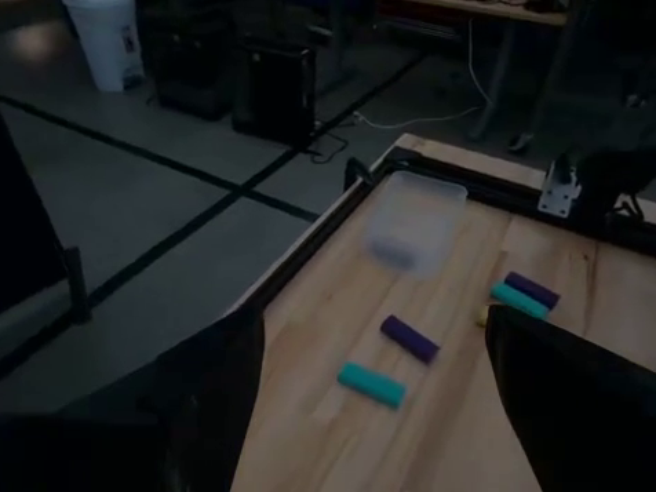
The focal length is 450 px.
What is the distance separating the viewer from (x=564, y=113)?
2843 millimetres

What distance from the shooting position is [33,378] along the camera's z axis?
1.434 meters

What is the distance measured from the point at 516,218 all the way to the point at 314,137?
2091mm

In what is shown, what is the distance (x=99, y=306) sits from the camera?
5.467ft

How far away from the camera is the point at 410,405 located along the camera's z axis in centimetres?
49.7

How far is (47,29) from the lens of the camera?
411.2cm

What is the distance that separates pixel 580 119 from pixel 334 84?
172.6cm

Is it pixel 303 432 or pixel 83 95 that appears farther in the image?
pixel 83 95

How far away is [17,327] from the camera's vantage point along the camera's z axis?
5.182 ft

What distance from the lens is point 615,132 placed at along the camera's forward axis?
2742 millimetres

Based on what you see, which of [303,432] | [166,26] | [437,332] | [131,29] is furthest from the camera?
[131,29]

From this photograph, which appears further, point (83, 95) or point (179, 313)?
point (83, 95)

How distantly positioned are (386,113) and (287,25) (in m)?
1.379

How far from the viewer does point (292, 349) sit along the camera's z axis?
551mm

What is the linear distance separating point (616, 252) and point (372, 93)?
109.09 inches

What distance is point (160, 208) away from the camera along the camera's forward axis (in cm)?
214.5

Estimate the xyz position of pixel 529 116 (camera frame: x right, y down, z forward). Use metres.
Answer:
(1.369, -0.877, 2.989)

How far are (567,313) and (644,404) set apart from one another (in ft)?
2.060

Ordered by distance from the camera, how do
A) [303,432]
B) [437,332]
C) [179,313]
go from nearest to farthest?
[303,432]
[437,332]
[179,313]

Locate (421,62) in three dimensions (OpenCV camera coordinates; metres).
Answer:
(0.777, -1.528, 3.707)

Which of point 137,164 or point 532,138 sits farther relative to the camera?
point 532,138

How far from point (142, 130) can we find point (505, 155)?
218.9cm

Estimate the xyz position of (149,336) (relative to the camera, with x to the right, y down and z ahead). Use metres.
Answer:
(-0.626, 0.320, 1.570)
